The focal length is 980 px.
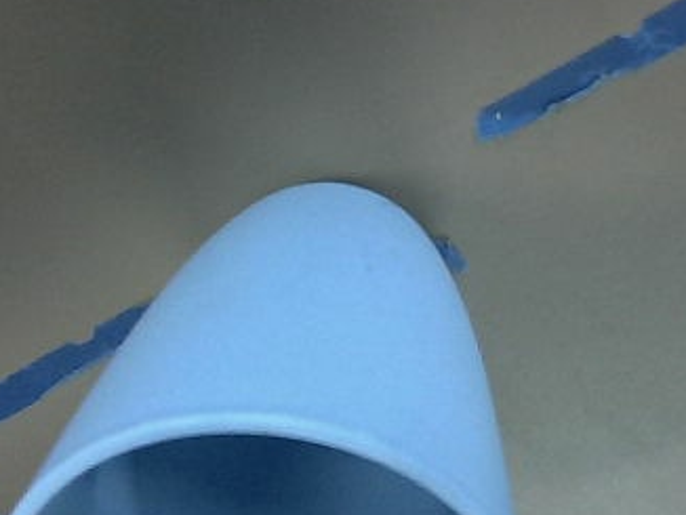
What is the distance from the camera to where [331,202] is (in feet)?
0.69

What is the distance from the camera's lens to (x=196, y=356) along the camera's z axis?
0.467 ft

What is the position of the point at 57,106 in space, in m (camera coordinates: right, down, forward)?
(-0.064, -0.034, 0.225)

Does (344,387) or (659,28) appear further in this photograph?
(659,28)

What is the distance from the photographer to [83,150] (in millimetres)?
229

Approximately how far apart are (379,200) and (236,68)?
43mm

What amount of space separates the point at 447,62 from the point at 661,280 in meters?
0.07

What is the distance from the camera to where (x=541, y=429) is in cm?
25.3

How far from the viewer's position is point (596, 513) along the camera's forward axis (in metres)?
0.26

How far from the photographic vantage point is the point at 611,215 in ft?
0.74

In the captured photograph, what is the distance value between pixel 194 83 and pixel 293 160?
0.092 ft

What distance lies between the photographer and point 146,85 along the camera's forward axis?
0.726 feet

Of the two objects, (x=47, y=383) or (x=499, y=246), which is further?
(x=47, y=383)

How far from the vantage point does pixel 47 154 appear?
0.757 ft

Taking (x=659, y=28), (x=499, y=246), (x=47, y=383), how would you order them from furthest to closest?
1. (x=47, y=383)
2. (x=499, y=246)
3. (x=659, y=28)

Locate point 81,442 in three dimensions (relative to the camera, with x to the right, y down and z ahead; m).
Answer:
(-0.035, 0.025, 0.135)

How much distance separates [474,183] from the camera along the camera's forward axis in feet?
0.74

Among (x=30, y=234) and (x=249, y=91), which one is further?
(x=30, y=234)

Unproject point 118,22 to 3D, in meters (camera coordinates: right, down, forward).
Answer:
(-0.048, -0.051, 0.215)

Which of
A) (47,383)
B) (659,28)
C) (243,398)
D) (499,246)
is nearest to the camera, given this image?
(243,398)

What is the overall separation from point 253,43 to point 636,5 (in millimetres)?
83

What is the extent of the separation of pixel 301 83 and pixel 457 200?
1.77 inches
